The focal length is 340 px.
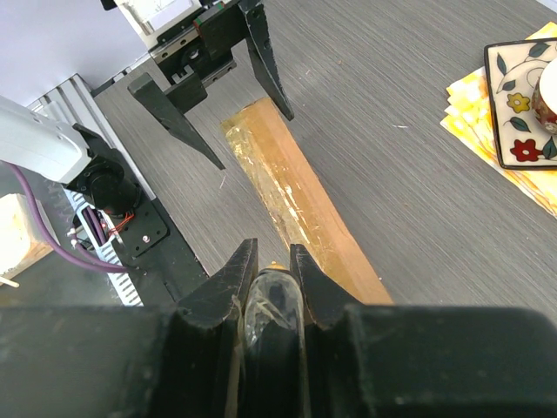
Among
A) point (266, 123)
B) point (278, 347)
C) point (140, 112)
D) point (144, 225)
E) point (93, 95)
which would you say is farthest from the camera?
point (93, 95)

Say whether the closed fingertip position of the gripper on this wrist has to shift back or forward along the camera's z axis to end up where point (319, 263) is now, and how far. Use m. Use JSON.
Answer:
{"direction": "forward", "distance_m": 0.153}

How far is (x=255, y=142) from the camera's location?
0.35 m

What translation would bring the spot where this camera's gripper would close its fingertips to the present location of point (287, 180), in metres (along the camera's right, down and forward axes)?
(0.011, -0.045, 0.186)

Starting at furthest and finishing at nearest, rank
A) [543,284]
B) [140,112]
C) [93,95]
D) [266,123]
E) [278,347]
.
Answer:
[93,95] > [140,112] > [543,284] > [266,123] > [278,347]

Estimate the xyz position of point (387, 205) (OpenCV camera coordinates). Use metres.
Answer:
(0.157, -0.005, 0.496)

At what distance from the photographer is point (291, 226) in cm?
31.8

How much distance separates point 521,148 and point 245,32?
0.41 metres

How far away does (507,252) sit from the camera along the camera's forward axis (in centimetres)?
45.1

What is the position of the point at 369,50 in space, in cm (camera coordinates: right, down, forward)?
(15.5, -27.5, 58.7)

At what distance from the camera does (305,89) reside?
0.58 metres

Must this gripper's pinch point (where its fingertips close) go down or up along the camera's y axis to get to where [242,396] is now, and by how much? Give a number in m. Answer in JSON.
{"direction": "down", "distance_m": 0.025}

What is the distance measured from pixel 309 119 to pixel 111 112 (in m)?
0.37

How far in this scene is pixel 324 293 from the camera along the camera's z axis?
0.09m

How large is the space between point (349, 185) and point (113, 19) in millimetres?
544

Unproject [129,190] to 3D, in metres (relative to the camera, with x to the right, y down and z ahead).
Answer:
(-0.230, -0.028, 0.518)

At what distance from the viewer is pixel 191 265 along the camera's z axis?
0.51 m

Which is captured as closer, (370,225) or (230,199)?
(370,225)

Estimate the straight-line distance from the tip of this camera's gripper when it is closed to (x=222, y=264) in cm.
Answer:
37.3

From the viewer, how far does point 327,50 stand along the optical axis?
0.60 meters

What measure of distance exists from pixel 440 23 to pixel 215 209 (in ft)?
1.63

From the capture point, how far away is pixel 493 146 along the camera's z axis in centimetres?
48.3

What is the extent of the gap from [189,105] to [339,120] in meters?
0.27

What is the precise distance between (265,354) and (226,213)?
46.1cm

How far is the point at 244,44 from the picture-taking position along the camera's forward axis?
2.075 feet

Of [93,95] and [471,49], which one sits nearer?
[471,49]
